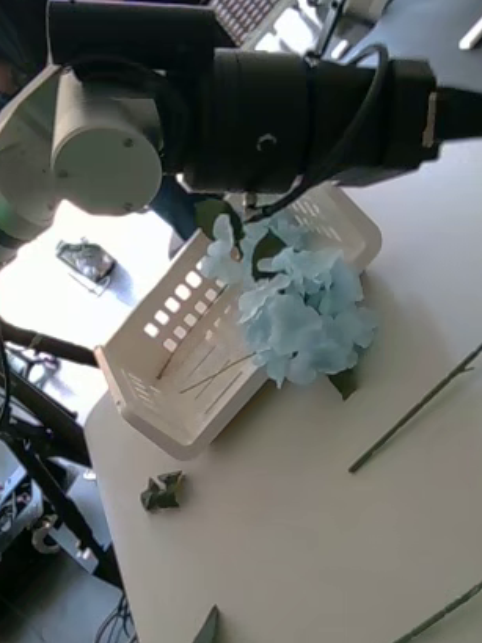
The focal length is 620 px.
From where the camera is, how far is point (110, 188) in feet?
1.203

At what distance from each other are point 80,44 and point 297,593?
1.510 ft

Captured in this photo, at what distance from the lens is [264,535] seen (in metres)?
0.609

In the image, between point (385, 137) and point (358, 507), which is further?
point (358, 507)

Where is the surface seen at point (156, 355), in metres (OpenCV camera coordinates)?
(-0.132, 0.053, 0.952)

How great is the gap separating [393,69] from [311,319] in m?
0.300

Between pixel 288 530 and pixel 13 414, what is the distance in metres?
0.723

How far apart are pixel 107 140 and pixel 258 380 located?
0.436 metres

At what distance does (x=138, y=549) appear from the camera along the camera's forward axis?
0.735m

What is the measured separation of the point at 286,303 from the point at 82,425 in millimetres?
692

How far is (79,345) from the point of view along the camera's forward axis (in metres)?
1.351

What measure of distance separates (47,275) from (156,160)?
416.0 centimetres

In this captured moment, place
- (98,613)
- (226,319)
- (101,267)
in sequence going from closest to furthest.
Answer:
(226,319)
(98,613)
(101,267)

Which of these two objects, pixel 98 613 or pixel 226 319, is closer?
pixel 226 319

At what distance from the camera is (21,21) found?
45.16 inches

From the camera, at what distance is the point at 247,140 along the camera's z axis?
0.381 metres

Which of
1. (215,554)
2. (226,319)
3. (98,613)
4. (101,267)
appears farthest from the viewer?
(101,267)

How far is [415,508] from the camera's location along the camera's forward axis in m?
0.514

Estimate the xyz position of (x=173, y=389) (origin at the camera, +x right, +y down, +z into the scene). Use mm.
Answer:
(-99, 100, 892)

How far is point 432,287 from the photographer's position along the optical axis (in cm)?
67.4

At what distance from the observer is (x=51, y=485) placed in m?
1.364

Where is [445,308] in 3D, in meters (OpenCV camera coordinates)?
(0.203, -0.012, 0.643)

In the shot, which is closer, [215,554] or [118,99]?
[118,99]
